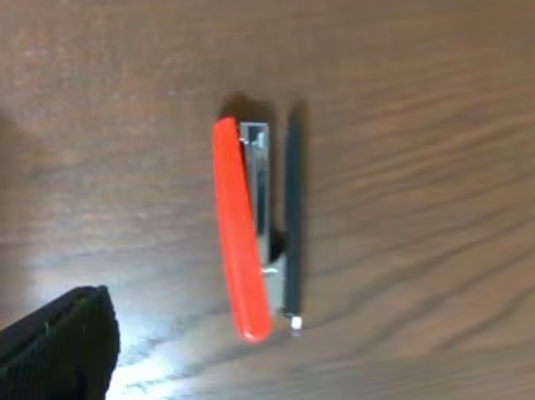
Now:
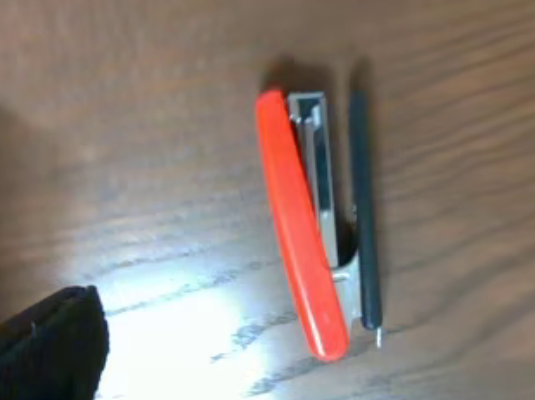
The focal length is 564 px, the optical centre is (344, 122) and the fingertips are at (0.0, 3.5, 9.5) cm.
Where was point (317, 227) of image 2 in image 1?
[253, 230]
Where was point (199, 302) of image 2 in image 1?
[147, 291]
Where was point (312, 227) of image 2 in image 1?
[250, 230]
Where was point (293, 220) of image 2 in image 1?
[235, 223]
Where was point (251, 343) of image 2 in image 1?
[188, 330]
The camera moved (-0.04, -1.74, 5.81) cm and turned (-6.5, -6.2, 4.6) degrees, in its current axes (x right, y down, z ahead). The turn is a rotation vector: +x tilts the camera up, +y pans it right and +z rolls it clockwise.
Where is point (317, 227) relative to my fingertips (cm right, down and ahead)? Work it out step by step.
Match in image 1: (253, 230)
Lens distortion: small
Corrected for the turn = (253, 230) rotated by (6.5, 6.2, -4.6) degrees = (322, 168)
Disparity in y = 168 - 227 = -59 px
Pixels from centre = 168 - 122 = 46 px
Depth = (focal length * move down - pixels from centre * move ahead) / disparity = (564 * (-1.74) - 46 * 5.81) / (-59) = (-981.36 - 267.26) / (-59) = -1248.62 / (-59) = 21.2 cm
Right of the camera = (x - centre x) * depth / focal length = (317 - 344) * 21.2 / 564 = -1.0 cm
Down from the camera = (y - centre y) * depth / focal length = (227 - 122) * 21.2 / 564 = 3.9 cm
Offset = (right, down, depth) - fingertips = (-1.0, 3.9, 21.2) - (0.0, 3.5, 9.5) = (-1.0, 0.4, 11.7) cm
Between the fingers? no
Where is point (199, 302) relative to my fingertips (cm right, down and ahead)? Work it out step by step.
Match in image 1: (147, 291)
Lens distortion: small
Corrected for the turn = (147, 291) rotated by (6.5, 6.2, -4.6) degrees = (228, 231)
Disparity in y = 231 - 302 = -71 px
Pixels from centre = 231 - 122 = 109 px
Depth = (focal length * move down - pixels from centre * move ahead) / disparity = (564 * (-1.74) - 109 * 5.81) / (-71) = (-981.36 - 633.29) / (-71) = -1614.65 / (-71) = 22.7 cm
Right of the camera = (x - centre x) * depth / focal length = (199 - 344) * 22.7 / 564 = -5.8 cm
Down from the camera = (y - centre y) * depth / focal length = (302 - 122) * 22.7 / 564 = 7.2 cm
Offset = (right, down, depth) - fingertips = (-5.8, 7.2, 22.7) - (0.0, 3.5, 9.5) = (-5.8, 3.7, 13.2) cm
Between the fingers? no
